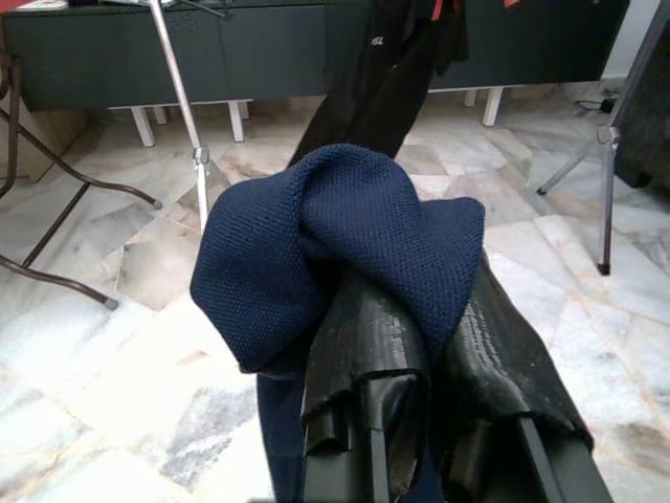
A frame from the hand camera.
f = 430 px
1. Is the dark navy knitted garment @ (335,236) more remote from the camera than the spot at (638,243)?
no
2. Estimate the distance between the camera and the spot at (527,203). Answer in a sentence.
It's about 1.431 metres away.
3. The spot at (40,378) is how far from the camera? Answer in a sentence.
Its depth is about 0.945 metres.
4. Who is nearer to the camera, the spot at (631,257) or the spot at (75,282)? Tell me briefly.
Looks like the spot at (75,282).
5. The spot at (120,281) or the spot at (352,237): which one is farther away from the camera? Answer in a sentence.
The spot at (120,281) is farther.
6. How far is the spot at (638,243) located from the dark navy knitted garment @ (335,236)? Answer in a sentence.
The distance is about 1.488 metres.
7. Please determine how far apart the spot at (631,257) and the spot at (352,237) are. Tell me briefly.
1.423 metres or so.
